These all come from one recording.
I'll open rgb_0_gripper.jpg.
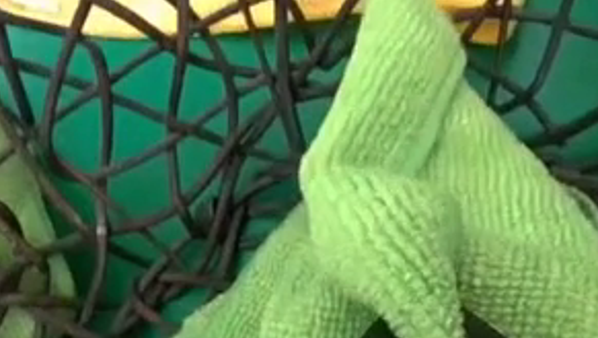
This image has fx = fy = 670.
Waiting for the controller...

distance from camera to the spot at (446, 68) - 0.123 meters
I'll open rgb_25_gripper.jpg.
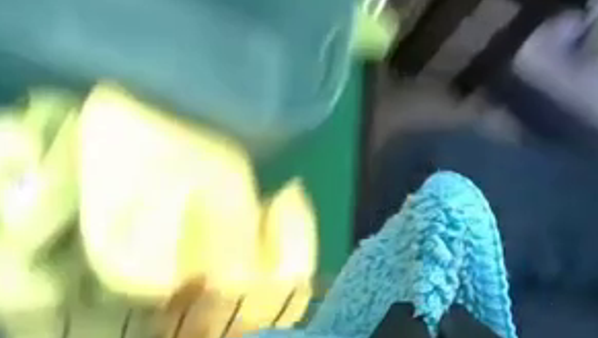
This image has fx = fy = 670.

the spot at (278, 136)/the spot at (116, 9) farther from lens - The spot at (116, 9)
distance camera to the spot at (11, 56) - 0.398 meters
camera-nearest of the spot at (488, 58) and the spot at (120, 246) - The spot at (120, 246)
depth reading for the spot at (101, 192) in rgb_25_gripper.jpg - 0.370 meters
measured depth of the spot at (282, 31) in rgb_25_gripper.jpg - 0.567 meters
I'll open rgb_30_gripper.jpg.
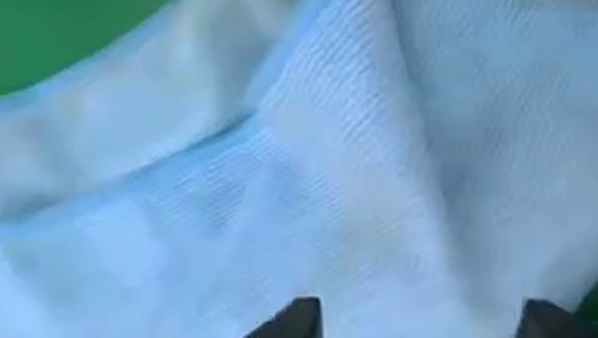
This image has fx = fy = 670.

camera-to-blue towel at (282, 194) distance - 0.219 meters
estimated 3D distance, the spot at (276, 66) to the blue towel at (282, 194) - 0.042 meters
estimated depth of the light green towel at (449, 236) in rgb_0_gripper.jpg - 0.095 meters
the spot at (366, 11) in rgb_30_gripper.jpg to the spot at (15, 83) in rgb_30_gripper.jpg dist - 0.133 meters
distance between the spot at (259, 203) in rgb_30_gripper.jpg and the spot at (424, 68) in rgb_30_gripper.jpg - 0.070 meters
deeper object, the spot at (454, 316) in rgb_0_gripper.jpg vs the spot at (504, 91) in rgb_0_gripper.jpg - The spot at (504, 91) in rgb_0_gripper.jpg
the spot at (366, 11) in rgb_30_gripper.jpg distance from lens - 0.186 meters
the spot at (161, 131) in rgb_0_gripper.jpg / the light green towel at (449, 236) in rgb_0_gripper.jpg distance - 0.163 meters
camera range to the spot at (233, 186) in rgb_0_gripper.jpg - 0.215 meters
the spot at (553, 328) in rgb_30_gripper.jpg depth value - 0.090 meters
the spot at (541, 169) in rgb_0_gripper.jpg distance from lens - 0.118 meters
